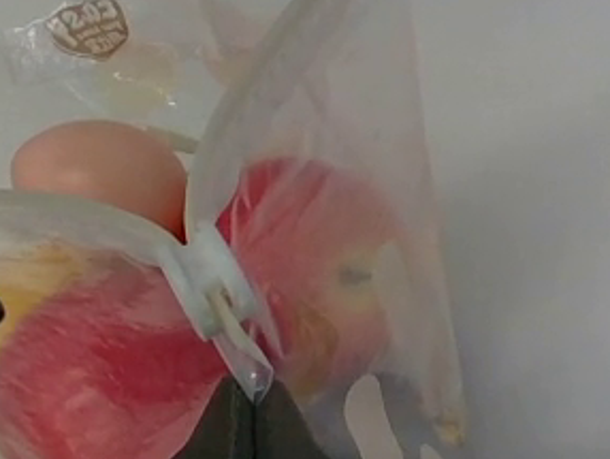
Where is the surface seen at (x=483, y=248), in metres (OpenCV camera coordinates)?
(0.081, 0.009, 0.389)

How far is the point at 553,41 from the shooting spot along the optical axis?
444mm

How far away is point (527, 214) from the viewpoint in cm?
39.5

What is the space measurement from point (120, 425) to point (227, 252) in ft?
0.346

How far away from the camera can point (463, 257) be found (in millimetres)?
387

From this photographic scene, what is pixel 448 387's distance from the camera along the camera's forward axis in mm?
352

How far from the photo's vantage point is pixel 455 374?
0.357m

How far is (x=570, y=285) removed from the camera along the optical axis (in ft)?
1.230

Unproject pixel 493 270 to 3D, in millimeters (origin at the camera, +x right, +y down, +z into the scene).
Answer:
(85, 19, 383)

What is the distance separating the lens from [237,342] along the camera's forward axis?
12.4 centimetres

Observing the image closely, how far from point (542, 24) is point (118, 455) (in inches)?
13.33

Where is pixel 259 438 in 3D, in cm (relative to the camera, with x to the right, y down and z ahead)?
(-0.6, 2.8, 11.1)

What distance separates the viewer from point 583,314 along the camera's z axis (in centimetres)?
36.7

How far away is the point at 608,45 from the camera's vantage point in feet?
1.438
